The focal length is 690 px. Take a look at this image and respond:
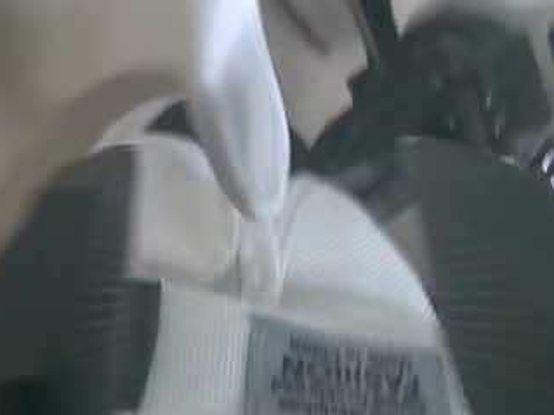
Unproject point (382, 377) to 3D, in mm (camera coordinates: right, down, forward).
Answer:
(16, 26, 112)

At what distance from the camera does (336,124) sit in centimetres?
23.5

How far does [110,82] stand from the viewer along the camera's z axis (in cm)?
20.5

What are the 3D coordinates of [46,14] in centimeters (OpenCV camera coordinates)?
(-6.7, -5.5, 18.9)

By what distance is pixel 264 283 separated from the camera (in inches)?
4.61

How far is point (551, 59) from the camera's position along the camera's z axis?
206 mm

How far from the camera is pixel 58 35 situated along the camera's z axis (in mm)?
191

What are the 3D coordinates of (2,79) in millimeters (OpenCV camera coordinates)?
(-70, -33, 169)

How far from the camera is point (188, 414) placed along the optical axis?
105 millimetres

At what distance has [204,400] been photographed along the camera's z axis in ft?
0.349

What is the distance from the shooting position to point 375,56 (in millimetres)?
244

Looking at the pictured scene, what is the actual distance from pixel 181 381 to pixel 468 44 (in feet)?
0.535

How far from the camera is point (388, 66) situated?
23.8cm
